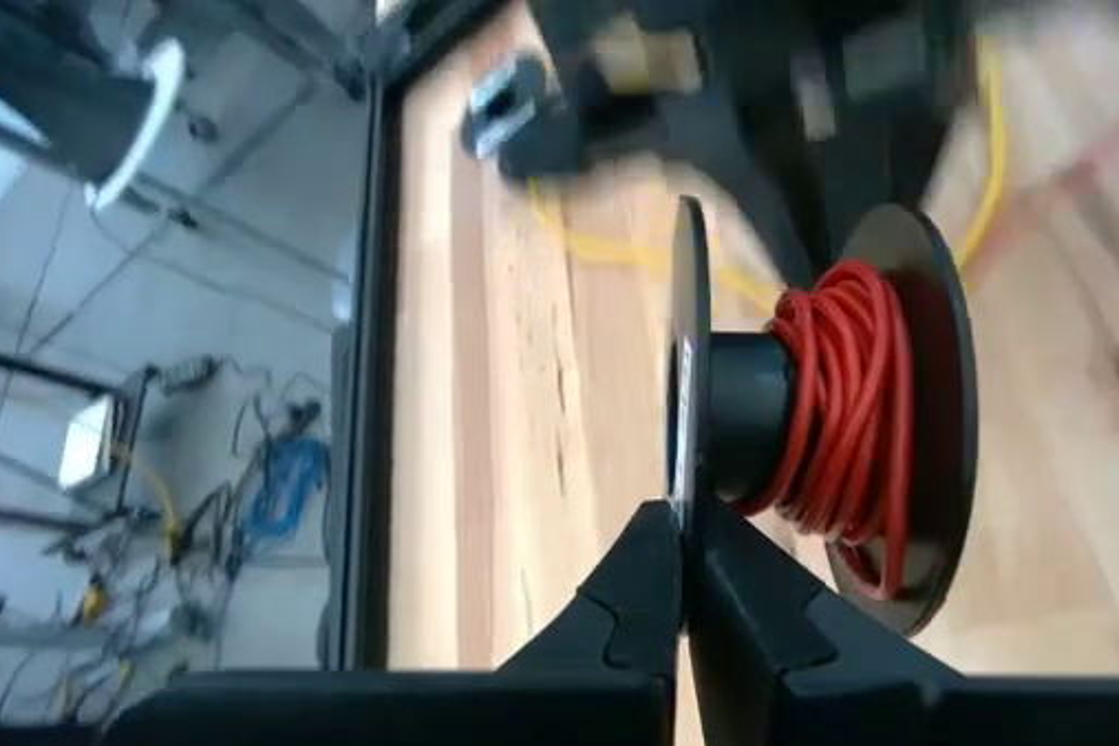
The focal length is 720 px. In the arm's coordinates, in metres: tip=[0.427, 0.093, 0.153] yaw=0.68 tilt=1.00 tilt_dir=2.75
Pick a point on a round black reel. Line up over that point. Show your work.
Round black reel: at (894, 241)
Spot straight below the gripper: (953, 649)
Offset right in the image ≈ 0.037 m (measured in the arm's xy plane; from this camera angle, the point appears left of the landing spot)
Offset up in the image ≈ 0.043 m
Image right, in the arm's axes = (cos(yaw), sin(yaw)) = (cos(0.68), sin(0.68)) = (0.778, 0.629)
Image up, in the arm's axes = (-sin(yaw), cos(yaw)) = (-0.629, 0.778)
Move = offset right × image right + offset up × image up = 0.037 × (0.778, 0.629) + 0.043 × (-0.629, 0.778) = (0.002, 0.057) m
Target = tip + move = (0.427, 0.093) + (0.002, 0.057) = (0.429, 0.150) m
Distance to move = √(0.002² + 0.057²) = 0.057 m
Already lined up (within 0.02 m)? 0.057 ≥ 0.02, so no
